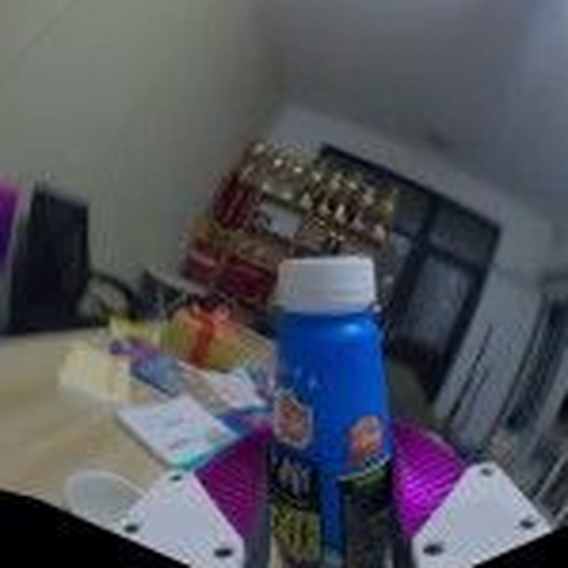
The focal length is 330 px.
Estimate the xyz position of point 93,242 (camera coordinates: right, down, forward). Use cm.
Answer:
(-133.5, -29.0, 201.6)

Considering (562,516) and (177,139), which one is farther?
(177,139)

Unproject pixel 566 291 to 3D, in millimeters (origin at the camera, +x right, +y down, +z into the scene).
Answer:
(2948, 63, 2580)

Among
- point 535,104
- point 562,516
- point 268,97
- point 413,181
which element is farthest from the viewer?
point 413,181

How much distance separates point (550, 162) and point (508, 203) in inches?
45.26

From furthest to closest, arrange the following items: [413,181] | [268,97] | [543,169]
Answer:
[413,181] > [268,97] > [543,169]

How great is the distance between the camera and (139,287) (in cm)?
283.0

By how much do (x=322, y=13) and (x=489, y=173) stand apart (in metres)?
2.45

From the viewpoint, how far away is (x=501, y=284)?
3.29 meters

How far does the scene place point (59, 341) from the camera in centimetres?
57.8

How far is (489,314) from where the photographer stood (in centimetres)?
330.0

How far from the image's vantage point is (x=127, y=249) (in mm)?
2448

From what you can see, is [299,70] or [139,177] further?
[299,70]

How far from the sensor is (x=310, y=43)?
236.8cm

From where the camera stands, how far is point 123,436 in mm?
422

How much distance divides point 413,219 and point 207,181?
7.354ft

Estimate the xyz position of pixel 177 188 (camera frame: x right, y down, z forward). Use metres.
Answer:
(-0.943, -0.816, 2.705)

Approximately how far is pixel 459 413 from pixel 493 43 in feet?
12.22

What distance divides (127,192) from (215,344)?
1798 mm

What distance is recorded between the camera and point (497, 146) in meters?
2.51

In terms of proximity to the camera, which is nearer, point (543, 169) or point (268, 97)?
point (543, 169)

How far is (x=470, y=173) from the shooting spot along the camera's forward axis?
324.4 centimetres

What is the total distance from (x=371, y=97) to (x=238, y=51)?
4.533 feet
